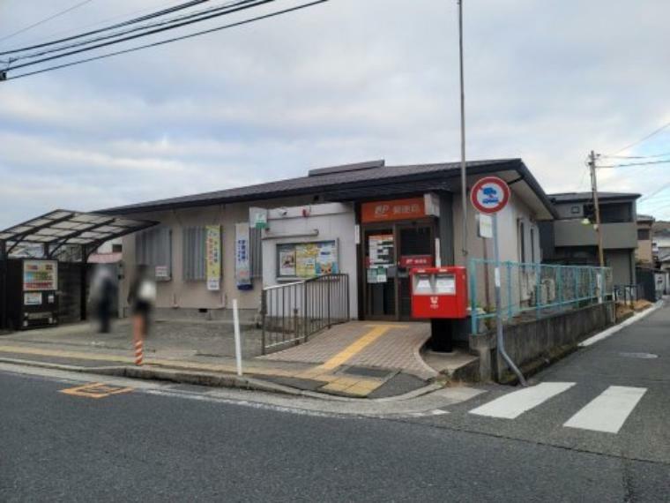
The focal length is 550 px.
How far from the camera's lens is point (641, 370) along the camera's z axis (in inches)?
404

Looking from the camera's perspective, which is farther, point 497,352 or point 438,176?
point 438,176

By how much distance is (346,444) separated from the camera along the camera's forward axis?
5.20 metres

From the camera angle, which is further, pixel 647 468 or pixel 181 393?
pixel 181 393

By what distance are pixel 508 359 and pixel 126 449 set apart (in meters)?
6.14

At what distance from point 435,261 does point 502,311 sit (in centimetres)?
215

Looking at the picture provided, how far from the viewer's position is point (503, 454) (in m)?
4.97

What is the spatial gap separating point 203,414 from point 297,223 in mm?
8005

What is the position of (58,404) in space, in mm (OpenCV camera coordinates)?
(-3405, 1884, 6820)

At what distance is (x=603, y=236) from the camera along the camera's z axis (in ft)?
111

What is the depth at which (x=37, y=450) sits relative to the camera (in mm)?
4980

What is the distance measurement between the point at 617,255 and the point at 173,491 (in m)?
36.7

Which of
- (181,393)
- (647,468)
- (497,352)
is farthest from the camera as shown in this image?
(497,352)

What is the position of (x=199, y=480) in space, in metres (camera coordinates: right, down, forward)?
(-1.03, 1.75, 4.23)

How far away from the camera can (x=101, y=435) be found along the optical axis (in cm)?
544

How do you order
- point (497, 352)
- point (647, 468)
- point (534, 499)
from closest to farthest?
point (534, 499)
point (647, 468)
point (497, 352)

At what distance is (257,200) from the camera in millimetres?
15336

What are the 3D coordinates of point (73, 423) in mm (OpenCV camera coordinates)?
(-2800, 1837, 5930)

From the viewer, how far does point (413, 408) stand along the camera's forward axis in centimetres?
676

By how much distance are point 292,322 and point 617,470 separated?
331 inches

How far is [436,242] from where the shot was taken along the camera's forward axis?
12141mm

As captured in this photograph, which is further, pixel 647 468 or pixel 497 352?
pixel 497 352

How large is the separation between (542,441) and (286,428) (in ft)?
8.35
